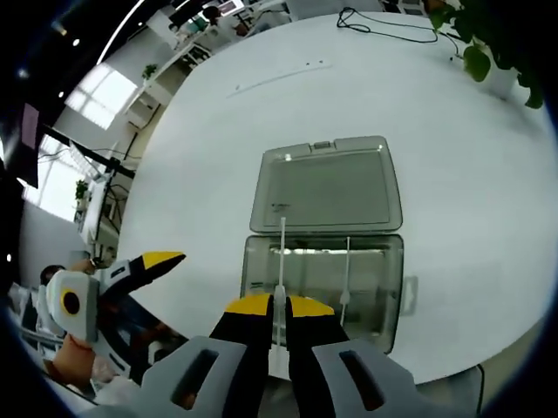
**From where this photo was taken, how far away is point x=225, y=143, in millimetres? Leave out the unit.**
340

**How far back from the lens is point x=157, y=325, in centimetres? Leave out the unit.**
66.5

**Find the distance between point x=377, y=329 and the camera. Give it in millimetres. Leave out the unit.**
151

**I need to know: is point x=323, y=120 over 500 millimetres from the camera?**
no

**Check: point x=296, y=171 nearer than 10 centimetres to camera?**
no

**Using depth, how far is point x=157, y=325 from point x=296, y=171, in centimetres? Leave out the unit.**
100.9

